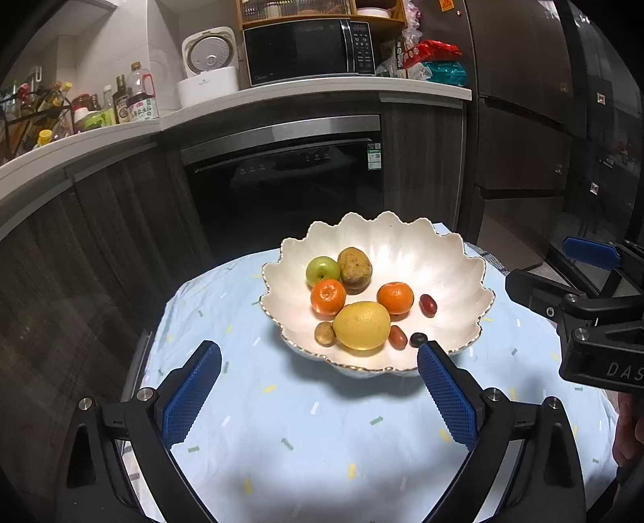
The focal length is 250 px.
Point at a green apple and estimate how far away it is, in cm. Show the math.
Location: (323, 267)
Edges: (305, 274), (339, 266)
Size in pixels = sqrt((339 - 305)^2 + (274 - 266)^2) = 35 px
Physical size: about 4.7 cm
Depth = focal length * physical size / size in pixels = 250 * 4.7 / 35 = 33.6 cm
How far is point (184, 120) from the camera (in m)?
0.495
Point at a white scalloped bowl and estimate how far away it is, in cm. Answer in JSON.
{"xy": [410, 253], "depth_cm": 37.9}
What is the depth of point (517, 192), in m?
0.703
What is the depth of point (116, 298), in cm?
32.8
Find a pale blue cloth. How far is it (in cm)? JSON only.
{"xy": [287, 438], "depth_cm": 20.2}
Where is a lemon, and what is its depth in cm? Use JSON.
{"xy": [361, 326], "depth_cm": 24.3}
